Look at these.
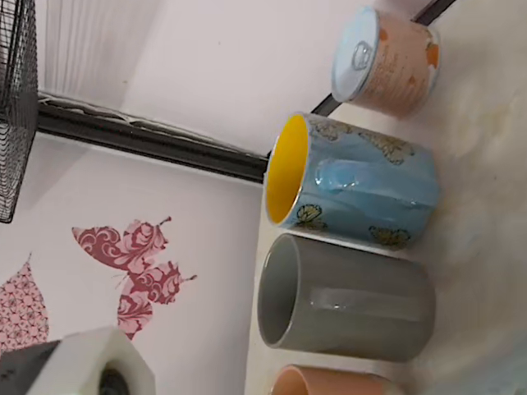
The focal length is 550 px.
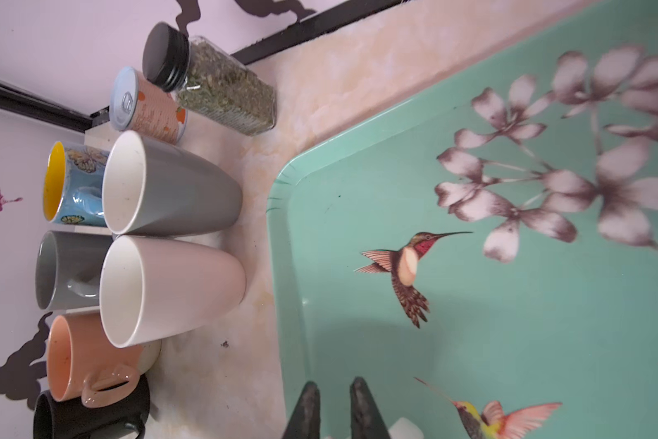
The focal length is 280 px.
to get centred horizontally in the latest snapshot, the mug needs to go right.
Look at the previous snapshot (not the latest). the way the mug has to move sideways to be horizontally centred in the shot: left.
